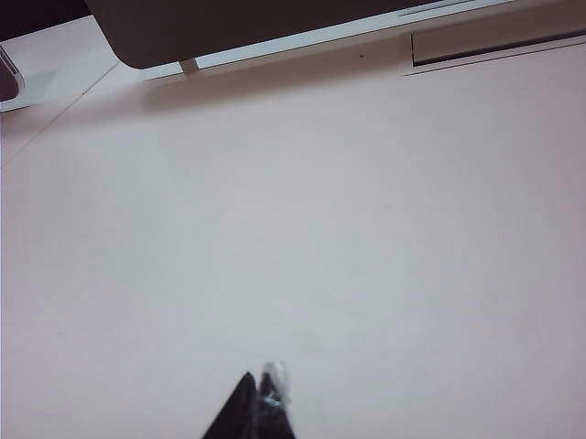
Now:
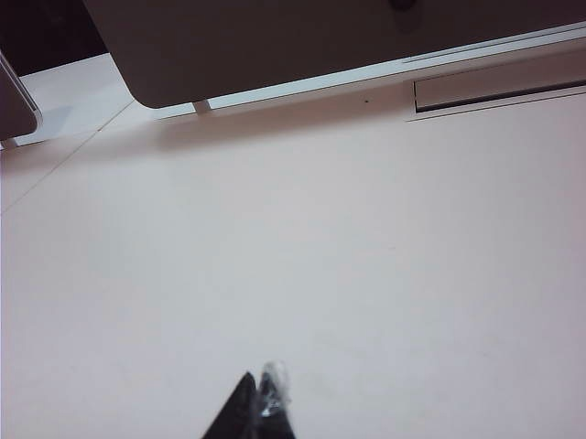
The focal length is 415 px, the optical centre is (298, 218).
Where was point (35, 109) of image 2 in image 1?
[15, 72]
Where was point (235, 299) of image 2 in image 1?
[227, 260]
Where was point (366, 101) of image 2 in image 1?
[361, 55]
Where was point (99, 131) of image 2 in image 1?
[84, 94]
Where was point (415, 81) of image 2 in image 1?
[412, 34]
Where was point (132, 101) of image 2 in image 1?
[117, 64]
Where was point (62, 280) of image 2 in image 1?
[50, 245]
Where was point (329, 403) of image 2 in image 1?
[323, 361]
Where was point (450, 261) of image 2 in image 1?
[448, 216]
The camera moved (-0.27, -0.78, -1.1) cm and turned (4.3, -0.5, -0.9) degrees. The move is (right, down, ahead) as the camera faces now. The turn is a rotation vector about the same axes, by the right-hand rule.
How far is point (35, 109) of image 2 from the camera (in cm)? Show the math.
Match in image 1: (15, 72)
Lens distortion: small
Without the rotation = (15, 72) rotated by (-4.3, 0.5, 0.9) degrees = (29, 103)
Disparity in x = 29 - 35 = -6 px, too small to triangulate
Estimated depth ≈ 71.7 cm
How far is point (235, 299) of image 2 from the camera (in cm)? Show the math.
Match in image 1: (227, 260)
Lens distortion: small
Without the rotation = (227, 260) rotated by (-4.3, 0.5, 0.9) degrees = (229, 291)
Disparity in y = 291 - 299 = -8 px, too small to triangulate
Estimated depth ≈ 30.0 cm
